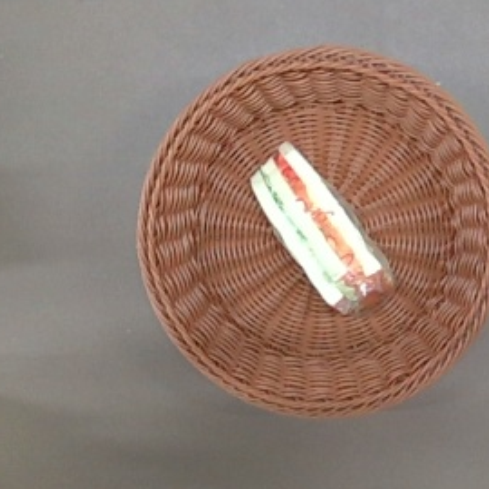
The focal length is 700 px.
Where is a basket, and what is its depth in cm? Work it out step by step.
Location: (189, 299)
Endpoints: (322, 47), (322, 415)
Span in the image = 415 - 47 = 368 px
Real span ~ 29.2 cm
Distance = focal length * real span / span in the image = 700 * 29.2 / 368 = 55.5 cm
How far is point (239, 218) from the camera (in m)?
0.600
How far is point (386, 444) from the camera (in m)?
0.647
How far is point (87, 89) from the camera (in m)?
0.594
